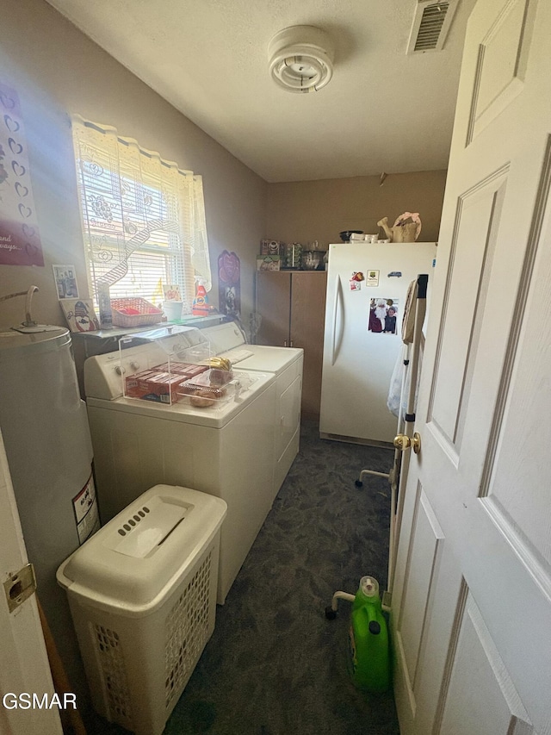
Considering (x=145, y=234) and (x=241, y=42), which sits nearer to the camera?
(x=241, y=42)

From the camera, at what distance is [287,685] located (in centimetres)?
123

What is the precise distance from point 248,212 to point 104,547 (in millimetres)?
3067

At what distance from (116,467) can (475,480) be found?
4.73ft

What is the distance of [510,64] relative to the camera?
60cm

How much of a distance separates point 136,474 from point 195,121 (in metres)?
2.31

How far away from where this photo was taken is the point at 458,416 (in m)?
0.77

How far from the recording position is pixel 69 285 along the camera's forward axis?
149 centimetres

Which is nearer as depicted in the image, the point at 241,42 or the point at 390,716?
the point at 390,716

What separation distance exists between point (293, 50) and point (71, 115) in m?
1.03

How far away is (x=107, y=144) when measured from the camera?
1.59 meters

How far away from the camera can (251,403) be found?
5.26 ft

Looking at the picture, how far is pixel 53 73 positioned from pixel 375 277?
2.28 m

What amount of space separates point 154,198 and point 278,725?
8.15 feet

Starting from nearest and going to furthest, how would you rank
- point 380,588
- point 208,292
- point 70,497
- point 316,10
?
point 70,497 < point 316,10 < point 380,588 < point 208,292

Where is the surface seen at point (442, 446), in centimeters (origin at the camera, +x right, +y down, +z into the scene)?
(43, 20, 84)

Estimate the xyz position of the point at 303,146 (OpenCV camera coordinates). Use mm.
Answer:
(225, -1781, 2633)

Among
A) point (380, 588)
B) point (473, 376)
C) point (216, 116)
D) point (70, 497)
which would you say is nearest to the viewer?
point (473, 376)

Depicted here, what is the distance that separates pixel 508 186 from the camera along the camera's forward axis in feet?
1.92

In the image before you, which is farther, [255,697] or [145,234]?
[145,234]

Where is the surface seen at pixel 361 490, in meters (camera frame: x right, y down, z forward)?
(0.63, 0.90, 2.39)

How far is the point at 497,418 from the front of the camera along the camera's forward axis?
58 cm

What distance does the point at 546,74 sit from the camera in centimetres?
48
